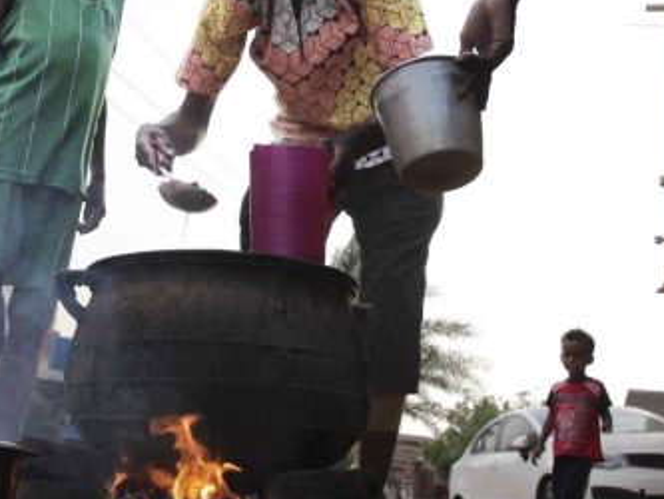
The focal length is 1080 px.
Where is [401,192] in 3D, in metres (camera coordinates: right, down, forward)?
(0.24, -0.20, 3.79)

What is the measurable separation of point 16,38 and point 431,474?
29.4 meters

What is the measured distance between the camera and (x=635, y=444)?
421 inches

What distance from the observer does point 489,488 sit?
12.7m

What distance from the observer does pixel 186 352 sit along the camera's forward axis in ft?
10.2

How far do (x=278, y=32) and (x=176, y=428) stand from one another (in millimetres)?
1601

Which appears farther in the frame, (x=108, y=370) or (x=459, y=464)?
(x=459, y=464)

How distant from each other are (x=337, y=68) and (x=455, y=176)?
4.20 ft

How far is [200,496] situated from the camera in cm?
320

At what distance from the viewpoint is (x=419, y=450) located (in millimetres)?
44258

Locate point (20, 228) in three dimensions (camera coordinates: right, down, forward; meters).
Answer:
(-1.33, -0.09, 4.51)

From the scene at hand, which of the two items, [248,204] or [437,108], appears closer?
[437,108]

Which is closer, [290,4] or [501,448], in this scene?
[290,4]

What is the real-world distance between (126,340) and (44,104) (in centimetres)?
171

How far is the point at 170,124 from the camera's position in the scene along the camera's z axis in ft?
14.2

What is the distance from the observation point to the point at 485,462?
13.0 meters

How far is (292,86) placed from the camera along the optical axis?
3989mm

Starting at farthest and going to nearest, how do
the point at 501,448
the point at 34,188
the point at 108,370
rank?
the point at 501,448 → the point at 34,188 → the point at 108,370

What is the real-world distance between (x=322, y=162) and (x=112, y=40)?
191 centimetres

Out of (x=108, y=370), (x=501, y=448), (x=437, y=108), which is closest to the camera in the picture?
(x=437, y=108)

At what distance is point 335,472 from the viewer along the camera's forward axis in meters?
3.11

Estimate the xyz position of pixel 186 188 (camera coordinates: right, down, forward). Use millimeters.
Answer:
(-523, -218, 3839)

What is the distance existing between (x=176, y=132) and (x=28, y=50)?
2.59 ft
